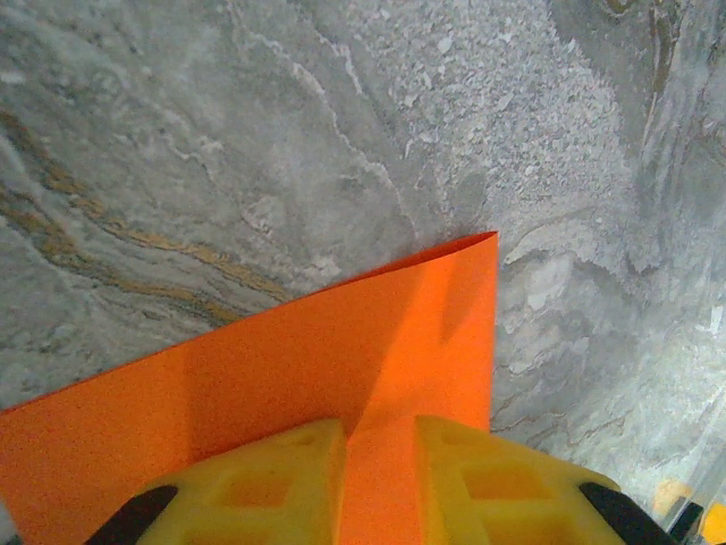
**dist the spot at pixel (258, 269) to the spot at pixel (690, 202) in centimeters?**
around 21.0 cm

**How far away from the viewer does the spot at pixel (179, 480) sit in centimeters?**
around 6.6 cm

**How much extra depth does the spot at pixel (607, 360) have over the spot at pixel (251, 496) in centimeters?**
around 11.2 cm

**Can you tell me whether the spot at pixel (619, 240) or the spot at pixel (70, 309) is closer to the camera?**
the spot at pixel (70, 309)

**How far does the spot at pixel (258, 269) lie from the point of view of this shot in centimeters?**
around 7.2 cm

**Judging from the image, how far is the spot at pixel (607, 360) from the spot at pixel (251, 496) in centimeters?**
around 16.2 cm

